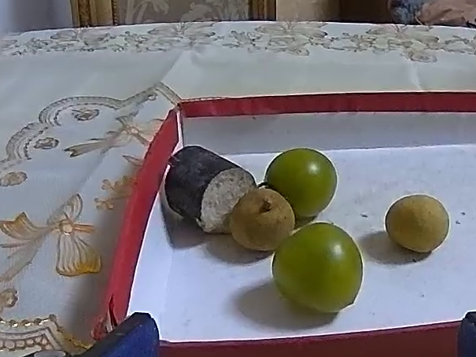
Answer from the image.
Q1. Stitching this image onto the left end of a panorama, would the green fruit @ (316, 266) sit nearer the stitch line than the far edge?
A1. yes

Q2. Is the green fruit @ (316, 266) less or more of a hazard to an arm working on the left side of the view than to one on the right?
A2. less

